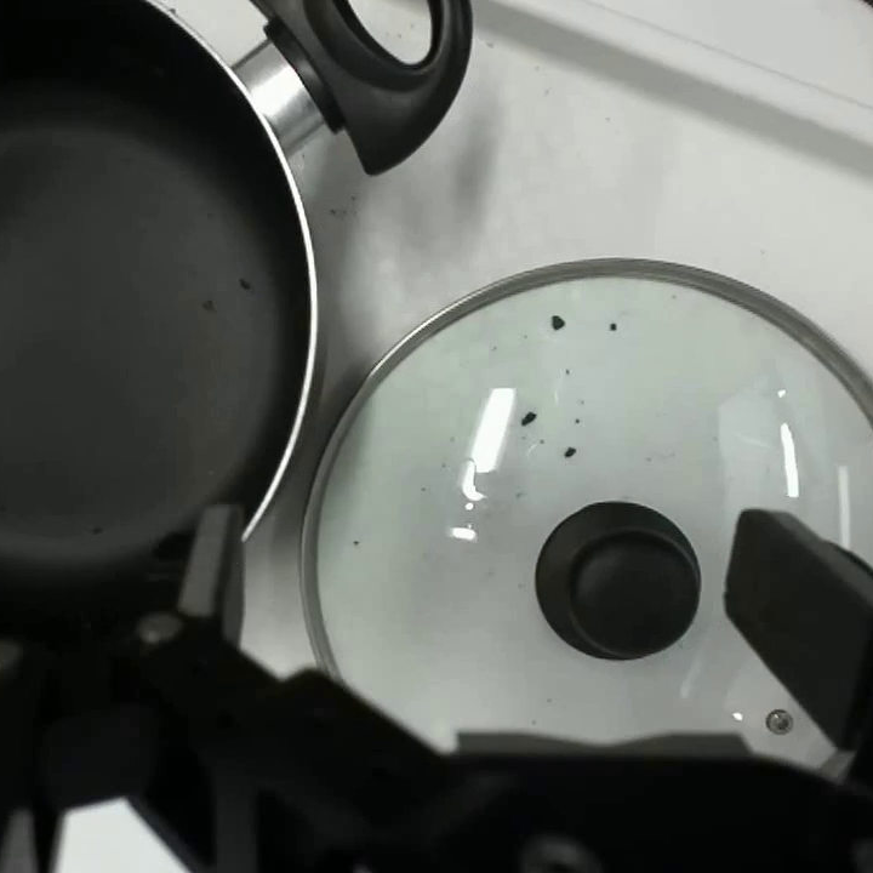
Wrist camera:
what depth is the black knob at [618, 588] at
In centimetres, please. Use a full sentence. From the look of it, the black knob at [618, 588] is 35.1 centimeters from the camera.
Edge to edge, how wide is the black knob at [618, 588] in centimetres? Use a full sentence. The black knob at [618, 588] measures 6.3 centimeters across.
